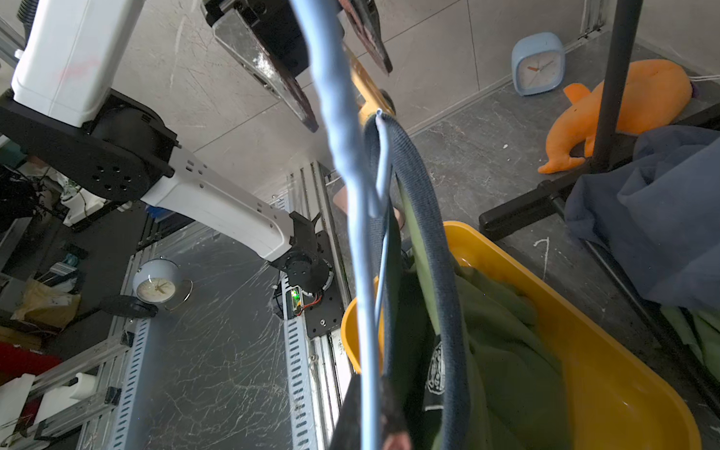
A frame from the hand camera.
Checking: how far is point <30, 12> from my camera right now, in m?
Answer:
0.251 metres
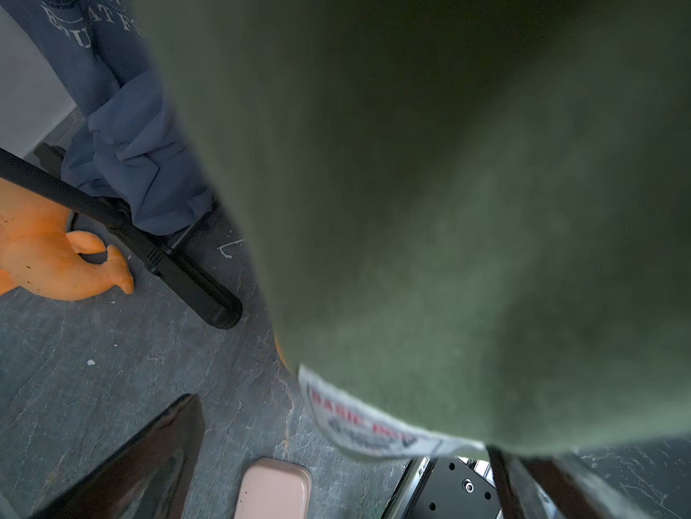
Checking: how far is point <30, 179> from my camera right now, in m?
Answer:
0.258 metres
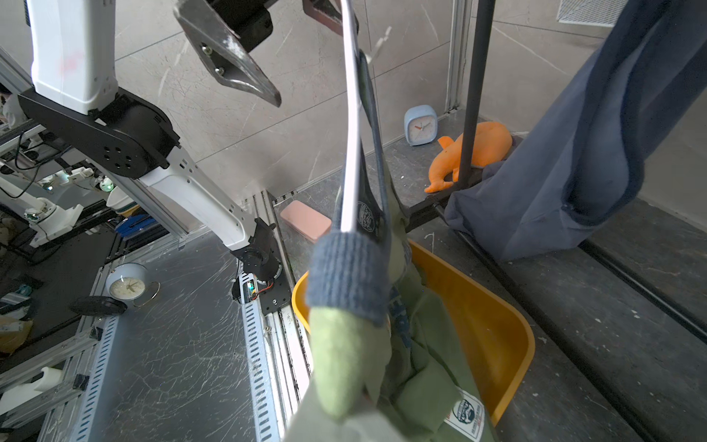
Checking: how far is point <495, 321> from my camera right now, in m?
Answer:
0.397 metres
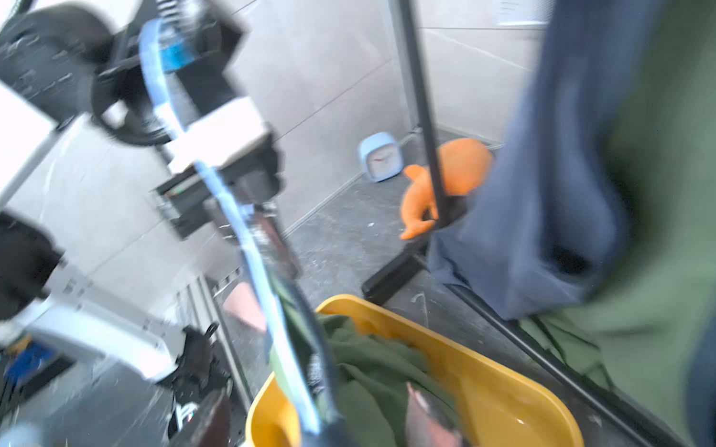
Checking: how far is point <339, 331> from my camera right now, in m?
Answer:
0.469 metres
